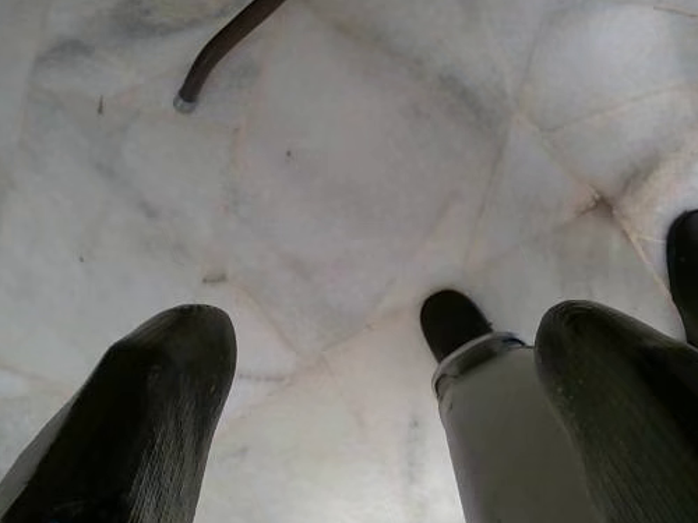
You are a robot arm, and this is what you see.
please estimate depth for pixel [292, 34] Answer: about 0.681 m
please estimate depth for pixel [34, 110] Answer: about 0.764 m
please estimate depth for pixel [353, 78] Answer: about 0.667 m
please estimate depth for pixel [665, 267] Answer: about 0.605 m
